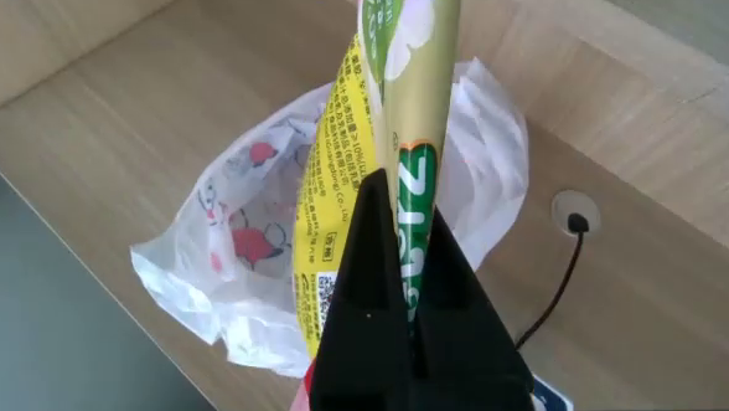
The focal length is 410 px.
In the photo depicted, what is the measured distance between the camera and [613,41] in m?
0.238

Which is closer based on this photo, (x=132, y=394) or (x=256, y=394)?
(x=256, y=394)

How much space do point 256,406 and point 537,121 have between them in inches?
17.25

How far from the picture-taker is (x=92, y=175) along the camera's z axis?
438 mm

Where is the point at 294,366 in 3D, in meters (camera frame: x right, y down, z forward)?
(-0.056, 0.129, 0.323)

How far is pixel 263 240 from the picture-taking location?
1.322 feet

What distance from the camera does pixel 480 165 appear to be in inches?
14.07

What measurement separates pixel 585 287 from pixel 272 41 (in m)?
0.476

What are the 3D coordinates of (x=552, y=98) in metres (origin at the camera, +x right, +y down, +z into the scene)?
(0.211, -0.120, 0.460)

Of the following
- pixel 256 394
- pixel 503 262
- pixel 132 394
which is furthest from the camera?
pixel 132 394

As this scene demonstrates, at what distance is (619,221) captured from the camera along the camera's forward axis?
17.96 inches

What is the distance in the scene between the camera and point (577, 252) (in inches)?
17.33

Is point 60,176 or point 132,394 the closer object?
point 60,176

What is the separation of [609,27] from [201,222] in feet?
1.043

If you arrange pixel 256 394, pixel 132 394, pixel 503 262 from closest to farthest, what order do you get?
pixel 256 394 < pixel 503 262 < pixel 132 394

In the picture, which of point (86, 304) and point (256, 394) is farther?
point (86, 304)

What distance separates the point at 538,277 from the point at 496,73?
0.238 meters

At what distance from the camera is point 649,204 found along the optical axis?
466mm

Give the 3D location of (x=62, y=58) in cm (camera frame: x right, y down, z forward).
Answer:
(-37.5, -18.2, 48.9)

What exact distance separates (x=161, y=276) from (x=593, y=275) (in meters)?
0.414

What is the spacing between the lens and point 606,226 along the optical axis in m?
0.454

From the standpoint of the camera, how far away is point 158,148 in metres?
0.456

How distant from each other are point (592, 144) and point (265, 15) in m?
0.446
